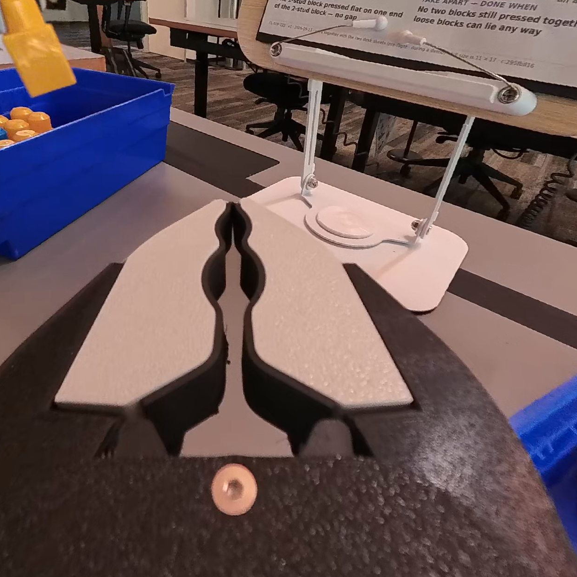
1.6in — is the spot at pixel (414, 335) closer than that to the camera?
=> No
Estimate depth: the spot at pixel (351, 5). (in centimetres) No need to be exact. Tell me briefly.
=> The depth of the spot at pixel (351, 5) is 29cm.
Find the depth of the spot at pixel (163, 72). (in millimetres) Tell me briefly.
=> The spot at pixel (163, 72) sits 4075mm from the camera.
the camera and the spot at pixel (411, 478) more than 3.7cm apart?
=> Yes
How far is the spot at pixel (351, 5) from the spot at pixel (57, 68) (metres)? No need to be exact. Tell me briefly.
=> The distance from the spot at pixel (351, 5) to the spot at pixel (57, 68) is 0.24m.
